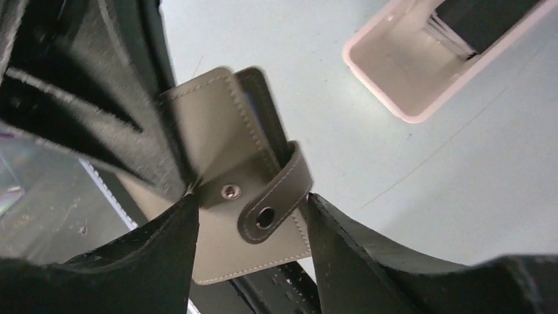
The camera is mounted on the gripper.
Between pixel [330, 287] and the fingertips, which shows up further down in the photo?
pixel [330, 287]
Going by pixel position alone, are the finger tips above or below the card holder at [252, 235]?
above
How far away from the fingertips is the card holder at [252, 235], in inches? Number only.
1.1
